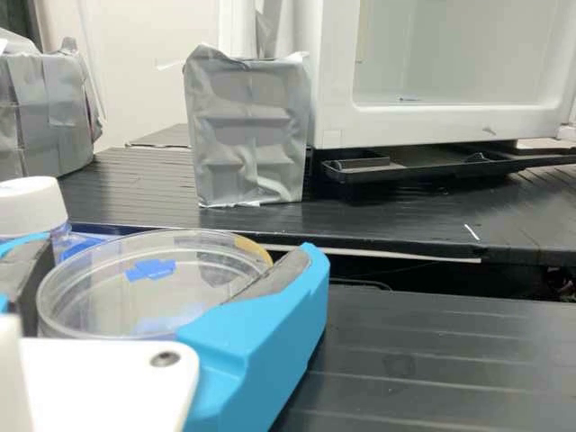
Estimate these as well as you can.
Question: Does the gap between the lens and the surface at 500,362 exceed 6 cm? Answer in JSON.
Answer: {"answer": true}

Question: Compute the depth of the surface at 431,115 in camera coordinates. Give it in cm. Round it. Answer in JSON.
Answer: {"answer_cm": 37}

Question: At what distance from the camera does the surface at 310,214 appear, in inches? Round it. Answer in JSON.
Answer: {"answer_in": 12}

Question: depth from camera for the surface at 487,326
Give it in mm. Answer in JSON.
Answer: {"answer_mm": 166}

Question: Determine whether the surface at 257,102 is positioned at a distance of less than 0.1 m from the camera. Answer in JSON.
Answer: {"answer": false}

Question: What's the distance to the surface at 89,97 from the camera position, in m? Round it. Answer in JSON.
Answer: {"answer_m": 0.44}

